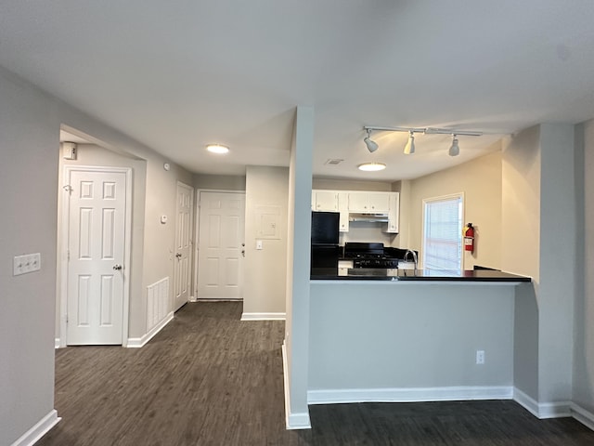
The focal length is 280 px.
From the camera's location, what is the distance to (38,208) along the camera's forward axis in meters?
1.90

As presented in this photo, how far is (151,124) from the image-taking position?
2.52 meters

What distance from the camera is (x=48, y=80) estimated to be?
175 cm

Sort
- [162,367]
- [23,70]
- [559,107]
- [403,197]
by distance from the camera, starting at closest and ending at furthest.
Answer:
[23,70] → [559,107] → [162,367] → [403,197]

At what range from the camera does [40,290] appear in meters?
1.92

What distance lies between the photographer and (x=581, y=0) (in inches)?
40.9

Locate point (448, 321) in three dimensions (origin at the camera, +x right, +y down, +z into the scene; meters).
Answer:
(1.34, 0.87, 2.46)

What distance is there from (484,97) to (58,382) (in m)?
4.13

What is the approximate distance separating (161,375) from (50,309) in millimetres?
1173

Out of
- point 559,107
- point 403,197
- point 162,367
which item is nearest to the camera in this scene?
point 559,107

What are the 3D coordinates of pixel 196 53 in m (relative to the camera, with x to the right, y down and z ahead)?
(-0.51, -0.86, 1.43)

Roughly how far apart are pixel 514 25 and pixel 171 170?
3951 millimetres

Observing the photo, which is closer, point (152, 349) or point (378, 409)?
point (378, 409)

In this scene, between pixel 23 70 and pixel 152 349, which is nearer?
pixel 23 70

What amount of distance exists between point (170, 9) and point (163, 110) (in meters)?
1.16

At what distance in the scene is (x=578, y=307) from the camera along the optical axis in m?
2.23

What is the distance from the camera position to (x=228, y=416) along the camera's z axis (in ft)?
7.01

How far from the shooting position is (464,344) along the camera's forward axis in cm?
247

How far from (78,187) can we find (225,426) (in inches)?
117

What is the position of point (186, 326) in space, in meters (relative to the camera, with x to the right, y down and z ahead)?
(-1.56, 1.45, 3.93)

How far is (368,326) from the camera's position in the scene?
7.87 ft

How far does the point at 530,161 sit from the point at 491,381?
1.94 metres

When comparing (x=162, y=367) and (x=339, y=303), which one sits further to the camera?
(x=162, y=367)
